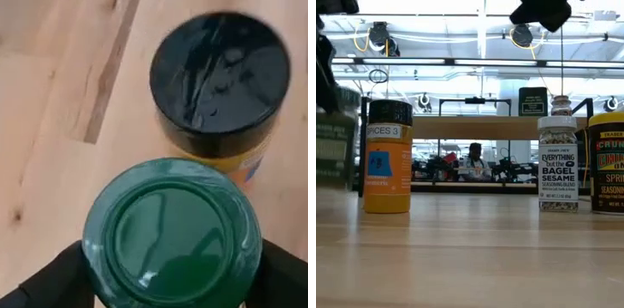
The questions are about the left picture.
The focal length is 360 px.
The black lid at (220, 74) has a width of 4.3 cm.
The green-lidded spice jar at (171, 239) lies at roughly 8.8 cm from the camera.
